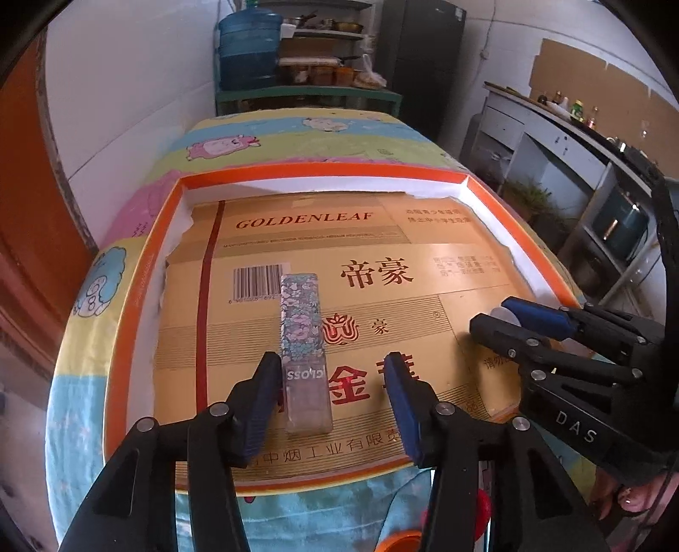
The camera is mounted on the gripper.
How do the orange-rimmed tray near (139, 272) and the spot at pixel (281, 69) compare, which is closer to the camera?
The orange-rimmed tray near (139, 272).

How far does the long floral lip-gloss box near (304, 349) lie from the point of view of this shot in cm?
11 cm.

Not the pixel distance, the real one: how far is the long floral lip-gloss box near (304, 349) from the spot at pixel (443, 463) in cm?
8 cm.

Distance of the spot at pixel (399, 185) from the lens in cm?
24 cm.

